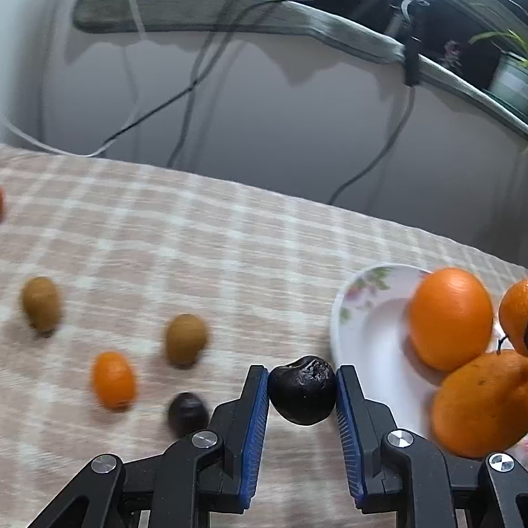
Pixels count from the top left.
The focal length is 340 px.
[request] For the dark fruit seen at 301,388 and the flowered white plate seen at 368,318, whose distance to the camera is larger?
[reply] The flowered white plate.
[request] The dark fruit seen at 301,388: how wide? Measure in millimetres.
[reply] 23 millimetres.
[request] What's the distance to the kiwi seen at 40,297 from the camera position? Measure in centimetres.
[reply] 14.1 centimetres.
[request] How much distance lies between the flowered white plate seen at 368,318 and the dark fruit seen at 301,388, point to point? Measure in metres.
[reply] 0.125 metres.
